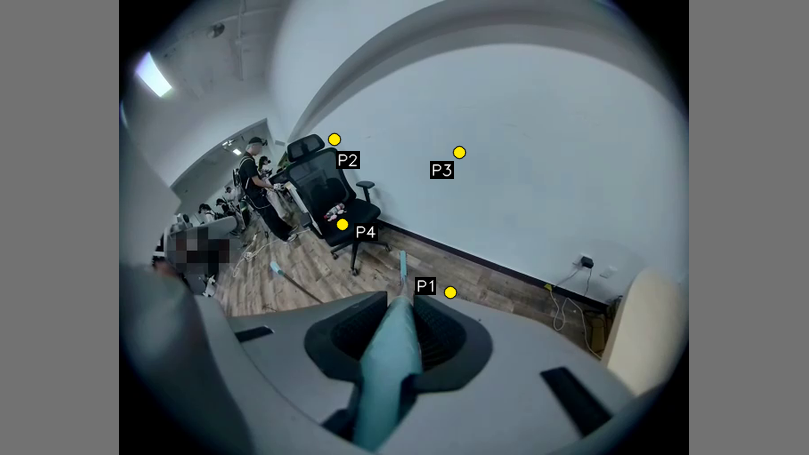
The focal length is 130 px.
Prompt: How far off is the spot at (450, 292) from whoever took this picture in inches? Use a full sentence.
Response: Along the camera's viewing axis, the spot at (450, 292) is 35.0 inches out.

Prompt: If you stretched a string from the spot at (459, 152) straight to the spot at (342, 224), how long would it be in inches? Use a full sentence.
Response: Measured in 3D, the distance from the spot at (459, 152) to the spot at (342, 224) is 38.9 inches.

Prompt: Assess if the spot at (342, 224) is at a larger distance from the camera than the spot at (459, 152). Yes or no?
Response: Yes

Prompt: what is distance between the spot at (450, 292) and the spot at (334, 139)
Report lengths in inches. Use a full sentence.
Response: Taking depth into account, the spot at (450, 292) and the spot at (334, 139) are 70.1 inches apart.

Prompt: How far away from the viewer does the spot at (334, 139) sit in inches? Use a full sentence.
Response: From where the picture was taken, the spot at (334, 139) is about 46.2 inches away.

